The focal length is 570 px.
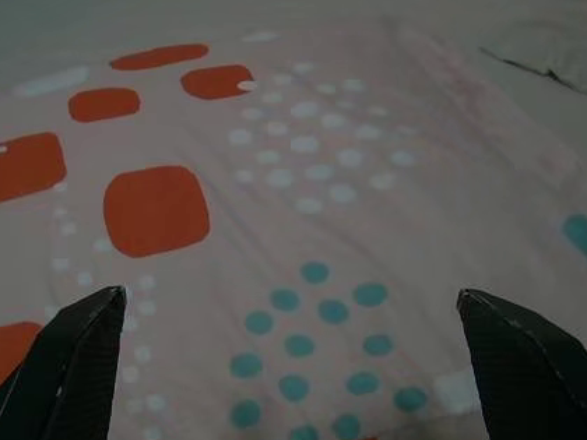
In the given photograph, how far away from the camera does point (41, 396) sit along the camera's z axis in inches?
2.81

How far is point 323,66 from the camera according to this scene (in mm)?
404

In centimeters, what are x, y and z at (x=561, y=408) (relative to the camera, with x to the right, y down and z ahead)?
(3.6, 2.6, 8.0)

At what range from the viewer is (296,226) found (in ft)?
1.049

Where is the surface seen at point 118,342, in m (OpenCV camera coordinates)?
(-0.033, 0.023, 0.104)

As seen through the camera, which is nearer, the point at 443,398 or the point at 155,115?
the point at 443,398

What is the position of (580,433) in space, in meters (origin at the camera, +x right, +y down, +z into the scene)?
(0.037, 0.027, 0.076)

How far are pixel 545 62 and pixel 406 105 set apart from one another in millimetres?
332

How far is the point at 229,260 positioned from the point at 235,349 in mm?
49

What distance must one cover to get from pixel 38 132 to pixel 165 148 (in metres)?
0.086

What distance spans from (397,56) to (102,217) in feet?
0.811

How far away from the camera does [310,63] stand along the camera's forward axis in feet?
1.333

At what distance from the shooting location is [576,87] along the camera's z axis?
617 millimetres

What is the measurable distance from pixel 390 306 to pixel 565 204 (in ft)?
0.428

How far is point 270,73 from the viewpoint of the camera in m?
0.397

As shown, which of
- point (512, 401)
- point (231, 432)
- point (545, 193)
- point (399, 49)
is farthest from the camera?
point (399, 49)

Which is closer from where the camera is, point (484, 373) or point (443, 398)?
point (484, 373)

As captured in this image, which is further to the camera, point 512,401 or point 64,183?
point 64,183

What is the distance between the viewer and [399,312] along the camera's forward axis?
299mm

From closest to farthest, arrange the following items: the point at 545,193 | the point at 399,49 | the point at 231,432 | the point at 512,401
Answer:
the point at 512,401 < the point at 231,432 < the point at 545,193 < the point at 399,49

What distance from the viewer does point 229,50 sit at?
425mm

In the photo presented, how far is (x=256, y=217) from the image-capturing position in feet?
1.058

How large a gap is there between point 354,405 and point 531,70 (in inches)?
19.25
